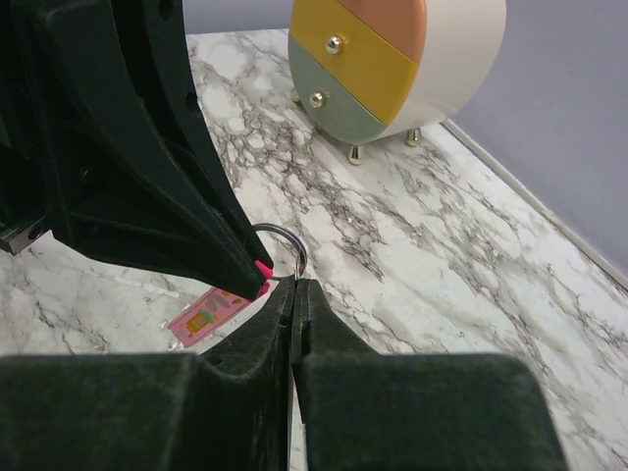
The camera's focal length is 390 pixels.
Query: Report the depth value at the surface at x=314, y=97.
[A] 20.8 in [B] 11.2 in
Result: A
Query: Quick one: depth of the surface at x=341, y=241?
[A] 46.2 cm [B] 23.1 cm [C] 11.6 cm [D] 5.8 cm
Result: A
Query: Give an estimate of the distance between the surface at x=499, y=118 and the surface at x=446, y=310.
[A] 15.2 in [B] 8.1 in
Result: A
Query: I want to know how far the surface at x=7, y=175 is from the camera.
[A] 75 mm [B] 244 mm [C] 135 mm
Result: C
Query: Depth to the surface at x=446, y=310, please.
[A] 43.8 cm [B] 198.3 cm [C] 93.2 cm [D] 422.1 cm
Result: A
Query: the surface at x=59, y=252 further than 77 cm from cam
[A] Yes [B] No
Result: B
